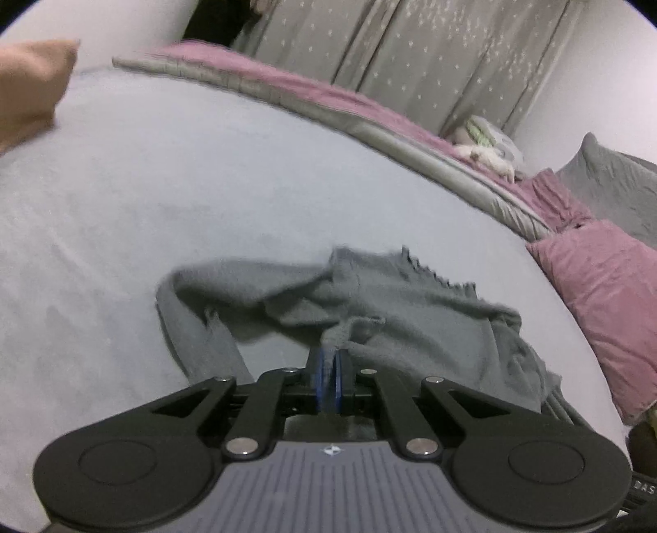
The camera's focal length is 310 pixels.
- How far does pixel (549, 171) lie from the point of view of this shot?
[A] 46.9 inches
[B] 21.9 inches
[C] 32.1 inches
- A
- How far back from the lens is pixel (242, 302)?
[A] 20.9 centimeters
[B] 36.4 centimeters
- A
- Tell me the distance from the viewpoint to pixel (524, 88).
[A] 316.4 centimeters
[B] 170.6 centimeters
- B
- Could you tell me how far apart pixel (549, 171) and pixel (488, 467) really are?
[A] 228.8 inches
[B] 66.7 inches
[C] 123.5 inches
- B
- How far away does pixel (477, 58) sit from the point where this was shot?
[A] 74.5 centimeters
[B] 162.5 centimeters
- B
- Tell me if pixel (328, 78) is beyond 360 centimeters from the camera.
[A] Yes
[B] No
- B
